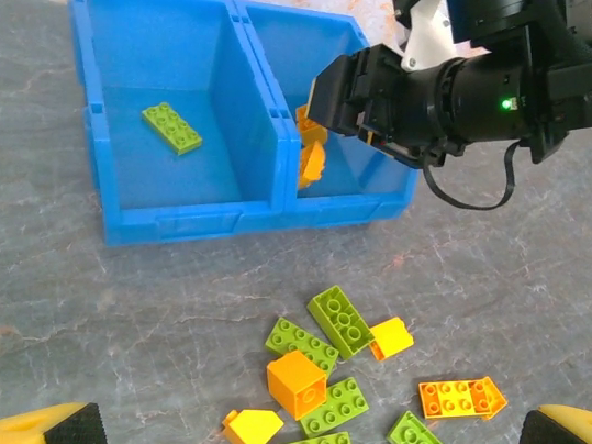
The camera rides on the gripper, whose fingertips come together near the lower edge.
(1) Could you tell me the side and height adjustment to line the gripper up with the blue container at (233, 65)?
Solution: Slide 0.084 meters to the left and 0.064 meters up.
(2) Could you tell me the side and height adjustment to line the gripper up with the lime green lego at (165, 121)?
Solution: Slide 0.160 meters to the left and 0.010 meters up.
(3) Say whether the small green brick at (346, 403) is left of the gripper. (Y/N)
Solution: N
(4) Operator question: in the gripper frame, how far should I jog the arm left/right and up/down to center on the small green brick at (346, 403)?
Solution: To line the gripper up with the small green brick at (346, 403) in its own frame, it should move 0.029 meters to the right and 0.197 meters down.
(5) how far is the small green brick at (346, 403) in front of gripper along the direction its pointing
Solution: About 0.214 meters along the axis.
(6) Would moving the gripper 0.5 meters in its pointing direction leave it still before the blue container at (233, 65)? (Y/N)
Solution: N
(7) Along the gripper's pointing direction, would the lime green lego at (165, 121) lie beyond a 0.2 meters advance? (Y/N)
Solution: Y
